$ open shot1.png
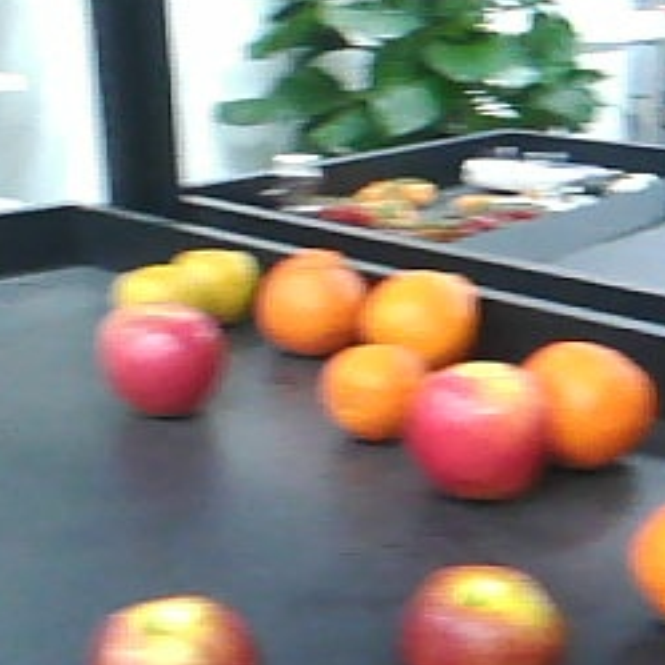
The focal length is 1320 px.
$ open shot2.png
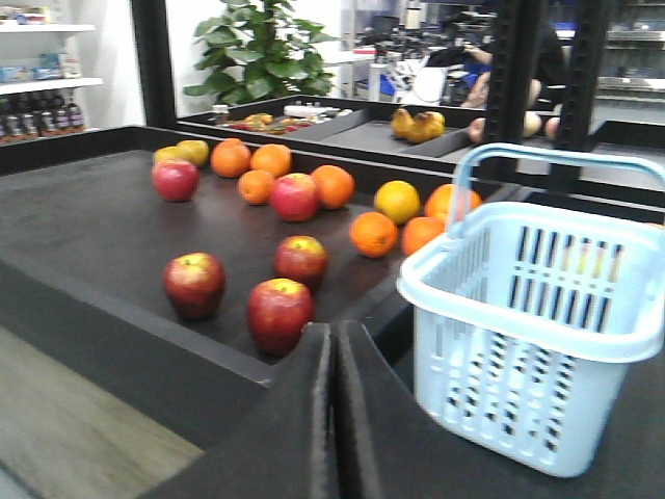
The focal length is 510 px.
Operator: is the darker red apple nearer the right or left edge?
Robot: left
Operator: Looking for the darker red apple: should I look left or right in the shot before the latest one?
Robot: left
